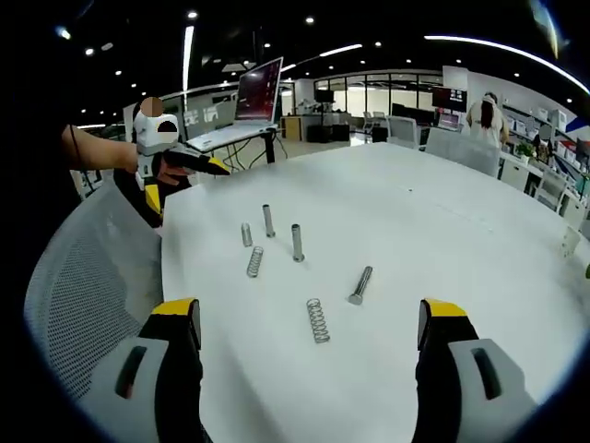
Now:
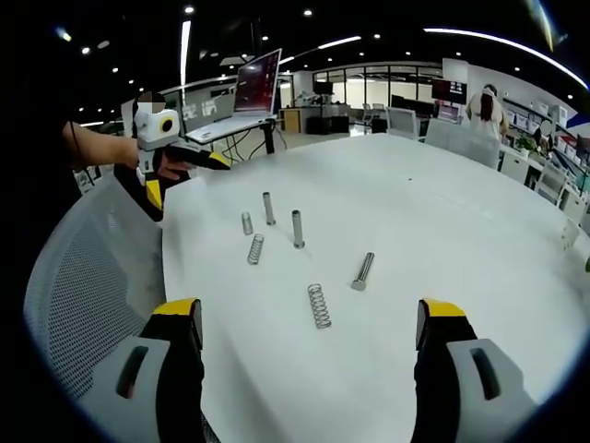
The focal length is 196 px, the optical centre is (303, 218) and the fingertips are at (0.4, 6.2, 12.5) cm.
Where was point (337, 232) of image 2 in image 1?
[337, 244]
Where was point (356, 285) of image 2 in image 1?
[353, 299]
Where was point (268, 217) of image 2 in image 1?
[268, 229]
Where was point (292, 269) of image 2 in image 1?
[291, 282]
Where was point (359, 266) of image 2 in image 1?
[357, 279]
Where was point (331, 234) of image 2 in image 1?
[330, 247]
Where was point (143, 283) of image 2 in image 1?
[142, 290]
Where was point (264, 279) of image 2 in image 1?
[263, 292]
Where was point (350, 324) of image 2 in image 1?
[348, 338]
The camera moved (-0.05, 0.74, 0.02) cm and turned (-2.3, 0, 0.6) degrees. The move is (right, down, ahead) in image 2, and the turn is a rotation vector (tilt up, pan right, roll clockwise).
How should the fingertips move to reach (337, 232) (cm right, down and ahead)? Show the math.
Match in image 1: (337, 244)
Lens distortion: small
With the camera's turn undone = (337, 244) rotated by (2.3, 0, -0.6) degrees = (337, 236)
Parallax in y = 236 - 232 = 4 px, too small to triangulate
Depth by eye ~ 30.8 cm
Right of the camera ~ 5.5 cm
Down from the camera ~ 2.2 cm
Offset = (right, down, depth) - fingertips = (5.5, 2.2, 30.8) - (0.4, 6.2, 12.5) = (5.1, -4.0, 18.3) cm
Between the fingers? no
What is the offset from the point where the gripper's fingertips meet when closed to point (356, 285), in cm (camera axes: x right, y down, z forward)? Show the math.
Match in image 1: (353, 299)
Lens distortion: small
With the camera's turn undone = (353, 299) rotated by (2.3, 0, -0.6) degrees = (353, 289)
Parallax in y = 289 - 285 = 4 px, too small to triangulate
Depth by eye ~ 21.1 cm
Right of the camera ~ 6.1 cm
Down from the camera ~ 7.8 cm
Offset = (right, down, depth) - fingertips = (6.1, 7.8, 21.1) - (0.4, 6.2, 12.5) = (5.7, 1.6, 8.6) cm
Between the fingers? no
